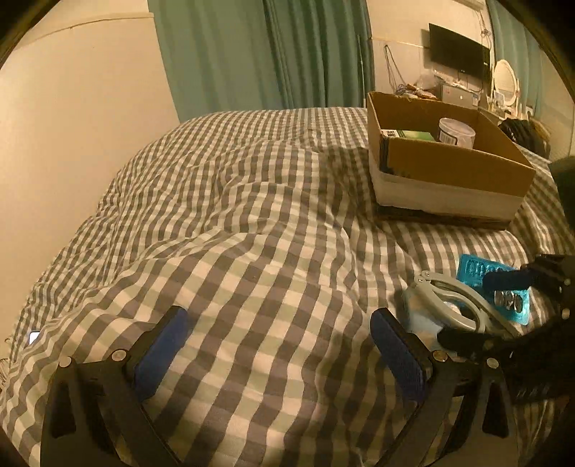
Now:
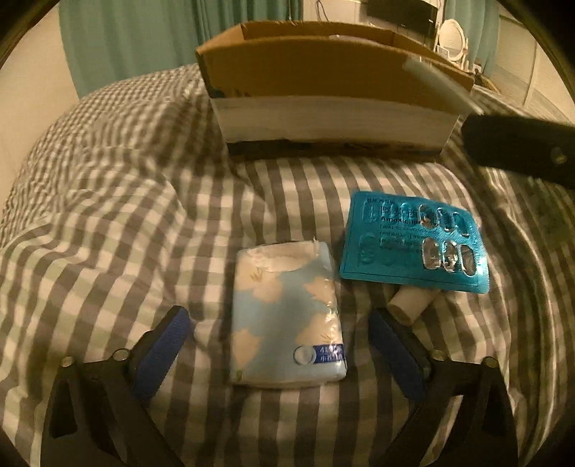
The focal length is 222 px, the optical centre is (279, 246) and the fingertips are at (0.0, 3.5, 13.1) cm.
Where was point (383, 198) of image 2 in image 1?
[477, 260]
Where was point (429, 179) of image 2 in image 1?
[502, 244]
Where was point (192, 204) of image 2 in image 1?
[362, 249]
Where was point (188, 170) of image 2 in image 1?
[355, 222]
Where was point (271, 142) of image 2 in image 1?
[412, 210]
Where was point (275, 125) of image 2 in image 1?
[417, 200]
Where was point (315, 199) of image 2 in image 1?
[442, 259]
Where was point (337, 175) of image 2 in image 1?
[452, 241]
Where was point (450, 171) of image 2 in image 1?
[515, 237]
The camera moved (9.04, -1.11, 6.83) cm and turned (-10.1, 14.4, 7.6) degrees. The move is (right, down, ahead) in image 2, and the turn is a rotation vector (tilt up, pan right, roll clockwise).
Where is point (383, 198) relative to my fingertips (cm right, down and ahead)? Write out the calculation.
Match in image 1: (477, 260)
Lens distortion: too large to triangulate
Estimated depth ≈ 13.7 cm
Right of the camera ≈ 7.1 cm
Down from the camera ≈ -3.2 cm
From the fingertips = (right, down, depth) − fingertips = (7.1, -3.2, 13.7) − (0.0, 3.5, 13.1) = (7.1, -6.7, 0.6) cm
Is that point where the fingertips would close? no
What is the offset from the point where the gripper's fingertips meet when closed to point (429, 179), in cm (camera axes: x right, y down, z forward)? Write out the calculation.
Match in image 1: (502, 244)
Lens distortion: too large to triangulate
Estimated depth ≈ 16.0 cm
Right of the camera ≈ 13.6 cm
Down from the camera ≈ -6.0 cm
From the fingertips = (right, down, depth) − fingertips = (13.6, -6.0, 16.0) − (0.0, 3.5, 13.1) = (13.6, -9.5, 2.9) cm
Is that point where the fingertips would close? no
